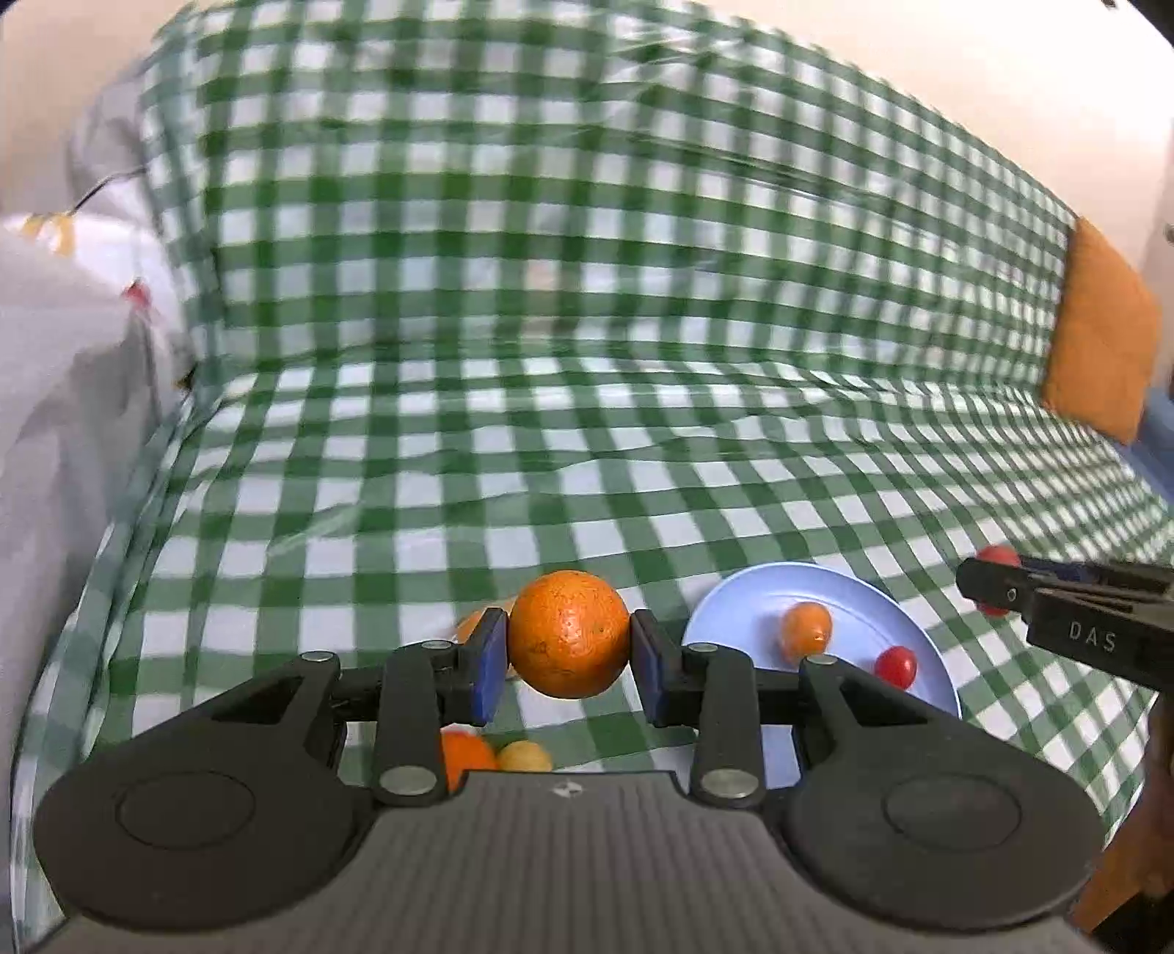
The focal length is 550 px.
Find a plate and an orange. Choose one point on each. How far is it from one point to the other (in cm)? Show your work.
Plate: at (739, 614), depth ~ 34.2 cm
Orange: at (569, 621), depth ~ 14.0 cm
Difference across the image ~ 12.1 cm
Depth difference = 34.2 - 14.0 = 20.2 cm
Distance = sqrt(difference across the image**2 + depth difference**2) = sqrt(12.1**2 + 20.2**2) = 23.5 cm
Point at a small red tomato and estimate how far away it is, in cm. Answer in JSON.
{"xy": [894, 664], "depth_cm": 30.2}
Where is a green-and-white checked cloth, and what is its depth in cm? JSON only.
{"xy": [642, 296], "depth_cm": 56.5}
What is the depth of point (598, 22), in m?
0.400
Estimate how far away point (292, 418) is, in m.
0.434
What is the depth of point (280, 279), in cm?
44.1
